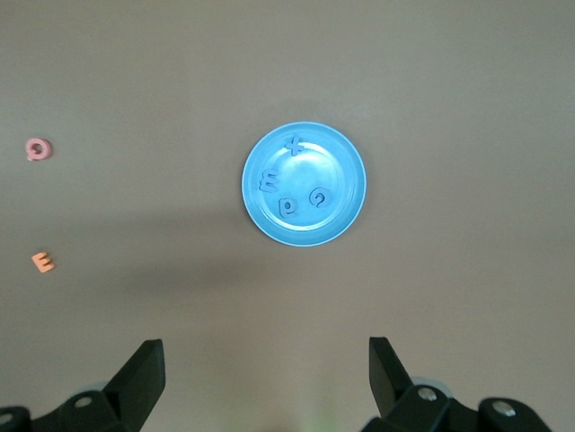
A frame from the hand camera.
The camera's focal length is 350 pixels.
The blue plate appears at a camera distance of fifty-seven centimetres.
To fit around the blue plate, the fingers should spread twenty centimetres.
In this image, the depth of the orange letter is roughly fifty-seven centimetres.
